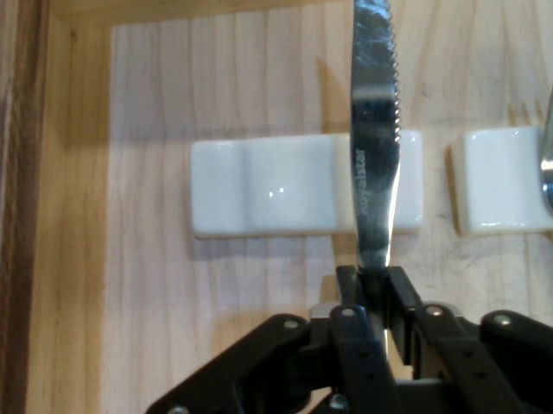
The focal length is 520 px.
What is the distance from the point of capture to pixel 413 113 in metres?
0.25

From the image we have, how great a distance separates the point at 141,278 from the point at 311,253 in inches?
3.34

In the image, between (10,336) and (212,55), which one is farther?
(212,55)

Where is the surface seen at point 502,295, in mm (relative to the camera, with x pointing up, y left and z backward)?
(-38, -97, -227)

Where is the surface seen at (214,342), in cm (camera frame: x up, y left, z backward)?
(-6.4, 2.9, -24.6)

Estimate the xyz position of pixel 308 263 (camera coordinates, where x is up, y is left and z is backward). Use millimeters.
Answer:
(-27, -15, -244)

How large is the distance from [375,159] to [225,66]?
13.0cm

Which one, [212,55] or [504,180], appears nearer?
[504,180]

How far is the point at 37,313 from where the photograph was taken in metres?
0.17

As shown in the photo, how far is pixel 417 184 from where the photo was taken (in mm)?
224

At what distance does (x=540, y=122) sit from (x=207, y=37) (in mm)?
165

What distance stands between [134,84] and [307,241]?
124 millimetres

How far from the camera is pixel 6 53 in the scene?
163 millimetres

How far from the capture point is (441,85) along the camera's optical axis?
0.25 metres

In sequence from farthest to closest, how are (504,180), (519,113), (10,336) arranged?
(519,113) > (504,180) > (10,336)

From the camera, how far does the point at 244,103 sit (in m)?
0.26

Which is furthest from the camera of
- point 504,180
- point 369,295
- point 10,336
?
point 504,180

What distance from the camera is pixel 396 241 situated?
23.8cm

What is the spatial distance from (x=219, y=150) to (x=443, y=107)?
0.347ft

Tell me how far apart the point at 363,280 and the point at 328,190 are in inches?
2.49

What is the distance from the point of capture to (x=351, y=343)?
116mm

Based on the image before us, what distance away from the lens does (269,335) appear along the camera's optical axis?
130mm

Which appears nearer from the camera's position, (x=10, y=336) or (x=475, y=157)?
(x=10, y=336)
